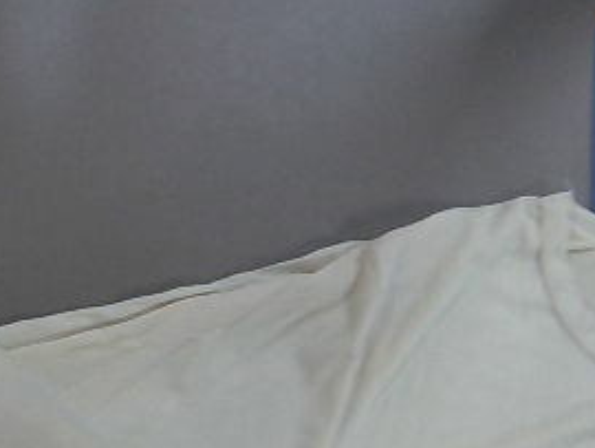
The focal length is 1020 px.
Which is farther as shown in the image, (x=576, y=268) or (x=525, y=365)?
(x=576, y=268)

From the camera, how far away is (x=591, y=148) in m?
0.674

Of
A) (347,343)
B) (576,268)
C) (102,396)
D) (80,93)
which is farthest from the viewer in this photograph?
(576,268)

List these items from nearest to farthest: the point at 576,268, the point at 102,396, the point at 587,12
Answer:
the point at 102,396
the point at 576,268
the point at 587,12

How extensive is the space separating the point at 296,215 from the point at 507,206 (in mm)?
148

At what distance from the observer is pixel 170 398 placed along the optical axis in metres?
0.487

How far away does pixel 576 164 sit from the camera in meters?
0.663

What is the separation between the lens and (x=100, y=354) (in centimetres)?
47.6

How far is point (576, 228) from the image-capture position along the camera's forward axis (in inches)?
25.62

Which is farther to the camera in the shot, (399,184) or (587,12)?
(587,12)

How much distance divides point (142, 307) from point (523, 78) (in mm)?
301

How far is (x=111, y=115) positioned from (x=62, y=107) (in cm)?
2.5

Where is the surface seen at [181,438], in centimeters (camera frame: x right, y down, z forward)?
(-5.5, 10.2, 48.5)

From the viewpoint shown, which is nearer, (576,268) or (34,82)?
(34,82)

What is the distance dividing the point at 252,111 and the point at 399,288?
0.418 ft

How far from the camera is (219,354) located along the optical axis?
0.505m

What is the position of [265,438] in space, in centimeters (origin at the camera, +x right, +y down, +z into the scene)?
(-1.6, 10.6, 50.5)

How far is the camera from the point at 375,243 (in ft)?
1.870

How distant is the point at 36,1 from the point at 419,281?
0.255 meters

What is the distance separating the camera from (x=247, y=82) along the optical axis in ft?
1.818

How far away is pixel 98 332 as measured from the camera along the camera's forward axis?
47.8 centimetres

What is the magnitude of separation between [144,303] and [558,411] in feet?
0.865

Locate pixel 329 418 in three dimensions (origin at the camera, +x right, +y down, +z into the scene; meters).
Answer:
(0.016, 0.100, 0.526)
